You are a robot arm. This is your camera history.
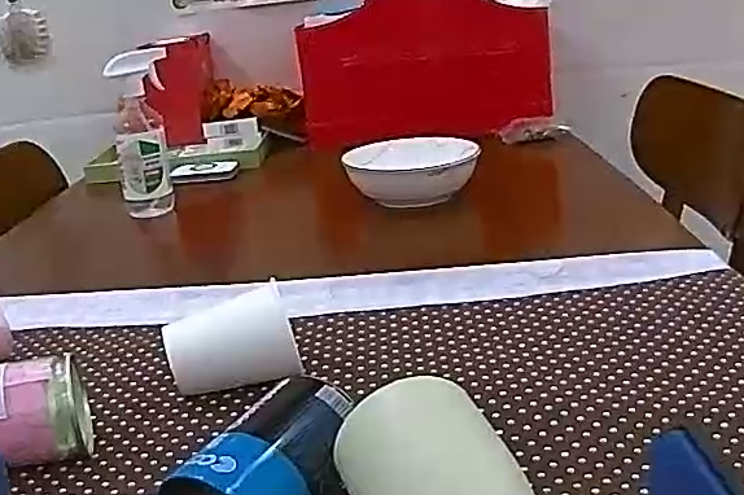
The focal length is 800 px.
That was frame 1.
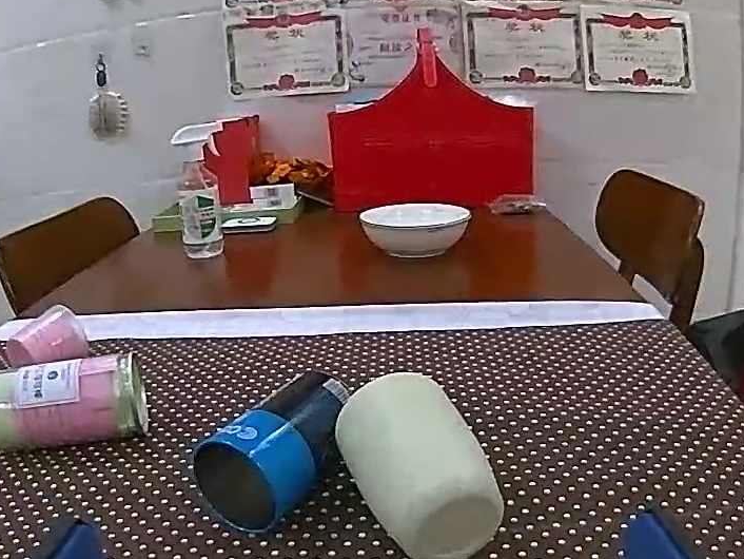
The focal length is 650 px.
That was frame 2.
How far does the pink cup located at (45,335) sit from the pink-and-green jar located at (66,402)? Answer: about 17.1 centimetres
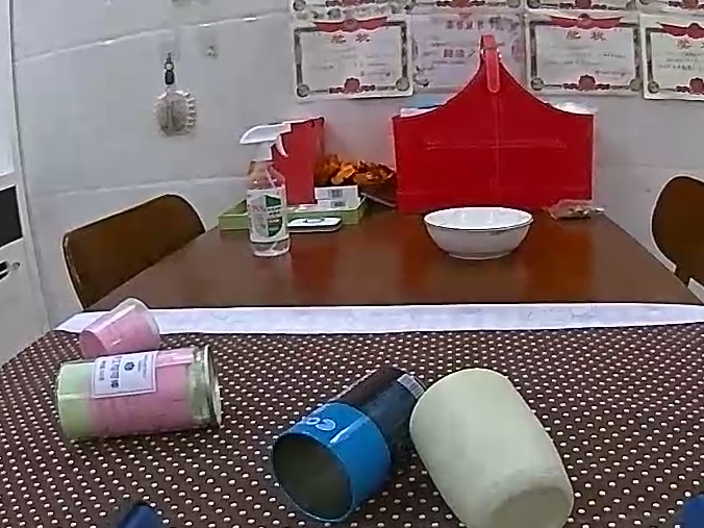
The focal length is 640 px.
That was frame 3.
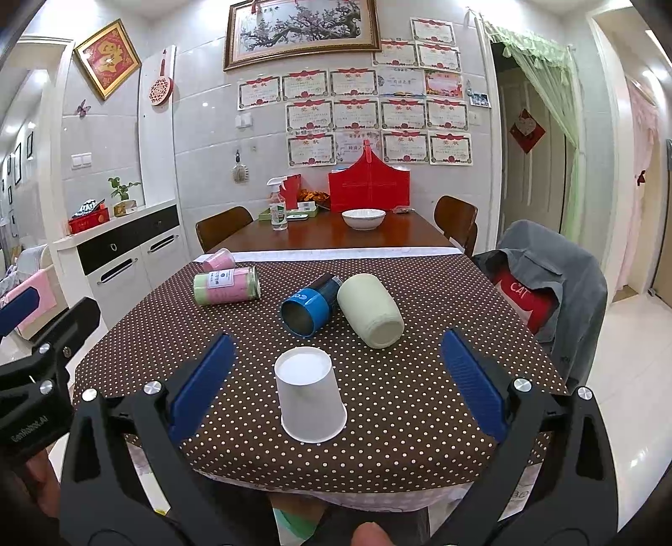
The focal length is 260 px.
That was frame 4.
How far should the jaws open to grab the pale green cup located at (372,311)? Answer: about 7.2 centimetres
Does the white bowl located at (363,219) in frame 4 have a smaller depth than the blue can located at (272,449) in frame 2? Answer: no
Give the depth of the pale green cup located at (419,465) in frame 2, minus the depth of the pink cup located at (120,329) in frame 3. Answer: -26.1 centimetres
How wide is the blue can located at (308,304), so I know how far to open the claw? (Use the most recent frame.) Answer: about 6.4 centimetres
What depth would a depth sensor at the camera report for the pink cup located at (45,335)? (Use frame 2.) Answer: about 59.7 centimetres
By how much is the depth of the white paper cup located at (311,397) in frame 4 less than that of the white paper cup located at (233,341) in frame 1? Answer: 33.5 centimetres
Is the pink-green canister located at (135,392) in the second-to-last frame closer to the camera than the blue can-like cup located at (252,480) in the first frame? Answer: no
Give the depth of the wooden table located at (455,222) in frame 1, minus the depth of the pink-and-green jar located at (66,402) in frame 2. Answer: 41.3 centimetres
